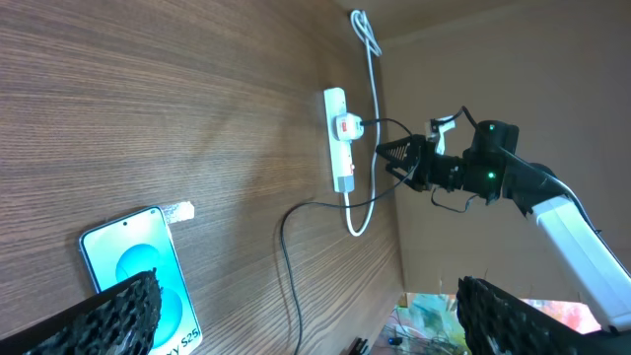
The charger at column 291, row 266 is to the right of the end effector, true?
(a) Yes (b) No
b
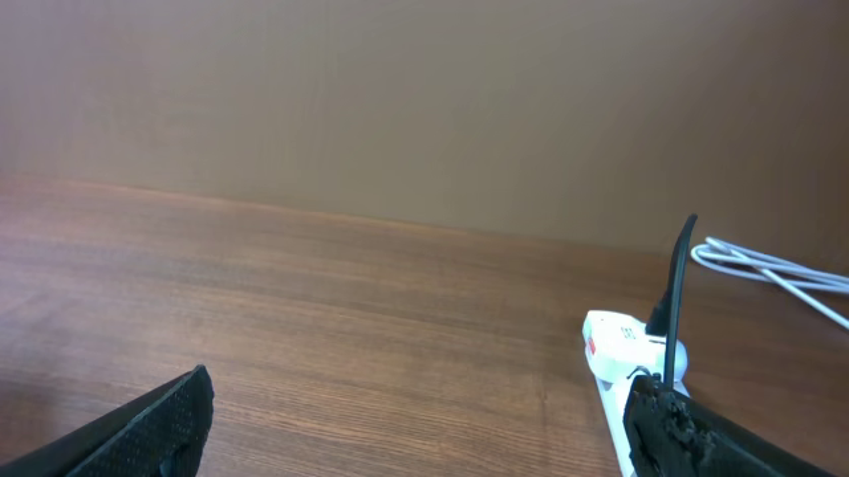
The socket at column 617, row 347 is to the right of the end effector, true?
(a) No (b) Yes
b
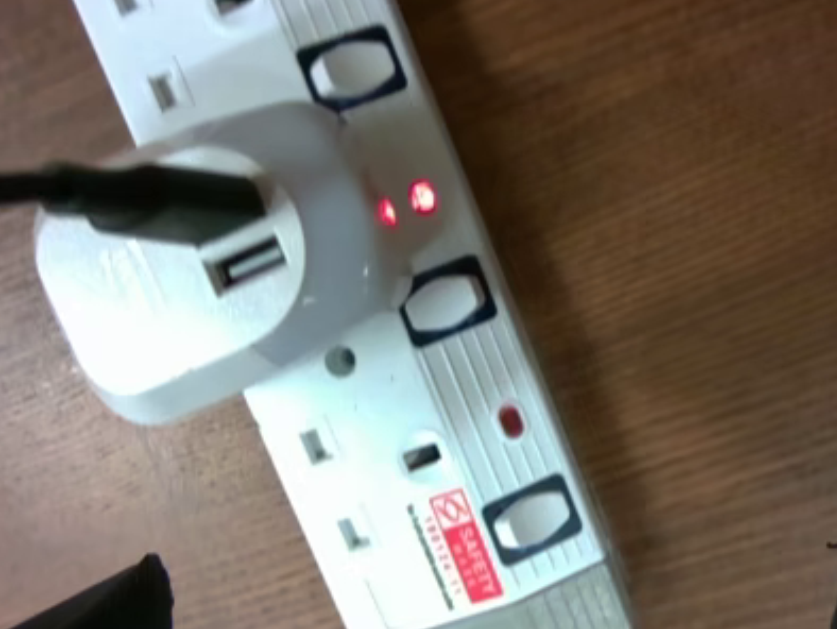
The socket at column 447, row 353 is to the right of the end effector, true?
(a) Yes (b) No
b
